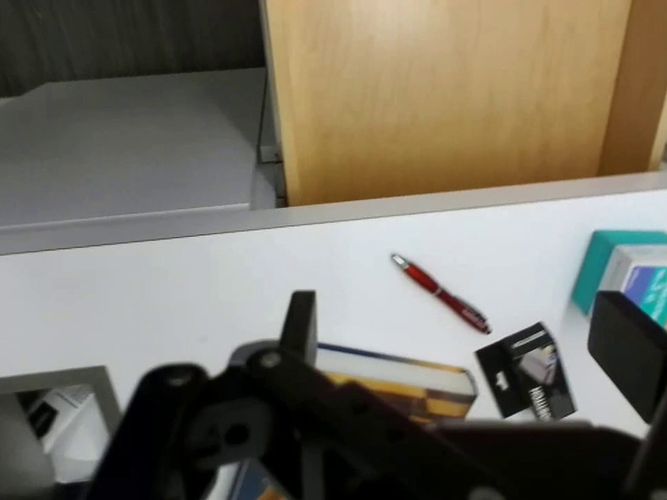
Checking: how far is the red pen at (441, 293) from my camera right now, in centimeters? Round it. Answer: It's about 46 centimeters away.
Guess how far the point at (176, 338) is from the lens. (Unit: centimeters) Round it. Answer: 47 centimeters from the camera.
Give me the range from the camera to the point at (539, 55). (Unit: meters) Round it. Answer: I'd say 0.53 meters.
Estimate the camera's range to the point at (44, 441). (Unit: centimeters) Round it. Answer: It's roughly 66 centimeters from the lens.
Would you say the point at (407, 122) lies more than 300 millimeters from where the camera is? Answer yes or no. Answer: yes
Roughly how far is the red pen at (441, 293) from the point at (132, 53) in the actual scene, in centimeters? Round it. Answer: 106 centimeters
